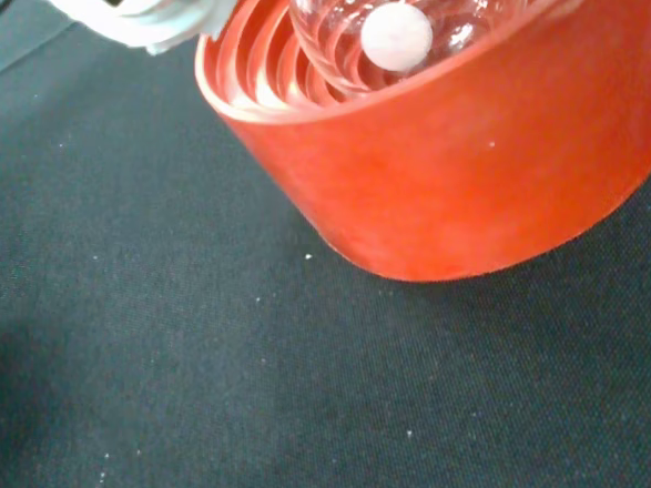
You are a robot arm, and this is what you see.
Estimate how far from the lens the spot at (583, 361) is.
11.9 cm

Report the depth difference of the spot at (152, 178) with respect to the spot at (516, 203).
10.2 cm

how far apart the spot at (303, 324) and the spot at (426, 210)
4.5 cm

